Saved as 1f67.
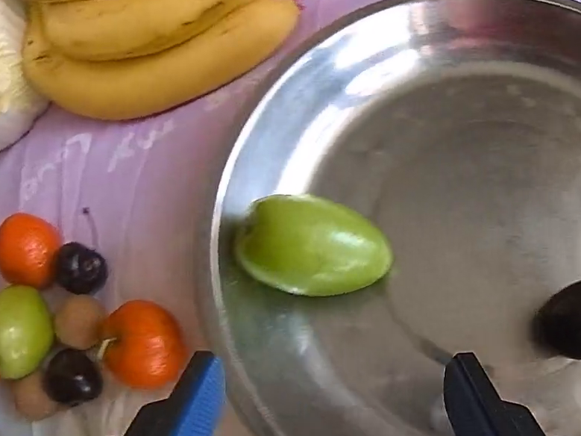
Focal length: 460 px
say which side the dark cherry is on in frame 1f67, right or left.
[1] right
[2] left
1
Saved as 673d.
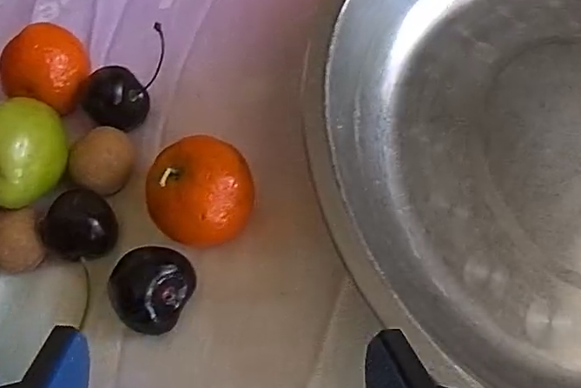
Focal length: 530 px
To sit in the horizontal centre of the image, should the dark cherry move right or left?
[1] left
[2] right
2
